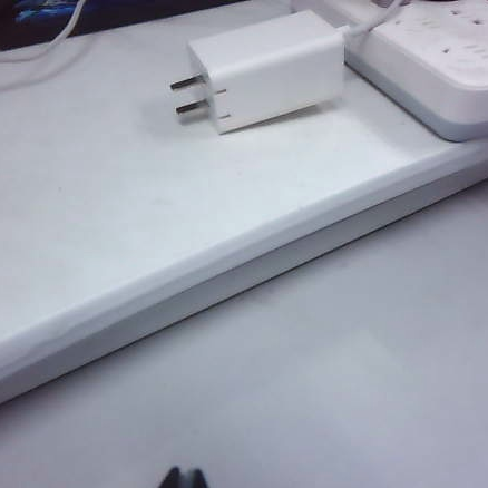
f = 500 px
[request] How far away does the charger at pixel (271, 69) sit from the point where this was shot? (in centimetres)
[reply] 23.4 centimetres.
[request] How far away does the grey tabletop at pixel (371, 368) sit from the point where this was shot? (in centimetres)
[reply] 20.8 centimetres.
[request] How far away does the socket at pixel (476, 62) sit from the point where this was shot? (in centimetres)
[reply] 23.0 centimetres.
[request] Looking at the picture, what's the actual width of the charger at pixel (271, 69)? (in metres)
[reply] 0.048 metres.
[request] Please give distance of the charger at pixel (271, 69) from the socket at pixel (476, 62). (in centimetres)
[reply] 9.2 centimetres.
